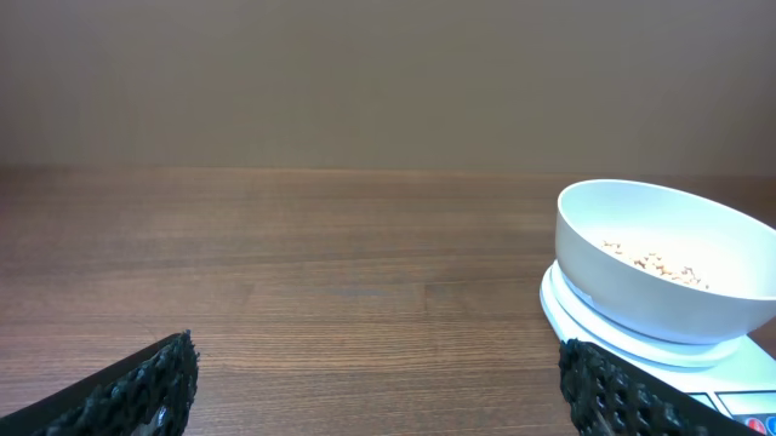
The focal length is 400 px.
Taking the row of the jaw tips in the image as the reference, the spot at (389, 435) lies below it.
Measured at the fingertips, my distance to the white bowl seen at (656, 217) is 37.6 cm.
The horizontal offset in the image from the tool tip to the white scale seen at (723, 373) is 24.1 cm to the right.
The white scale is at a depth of 28.0 cm.
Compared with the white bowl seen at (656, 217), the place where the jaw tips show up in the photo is lower.
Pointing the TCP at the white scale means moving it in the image down.
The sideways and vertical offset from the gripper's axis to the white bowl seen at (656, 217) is 25.4 cm to the right and 8.9 cm down.
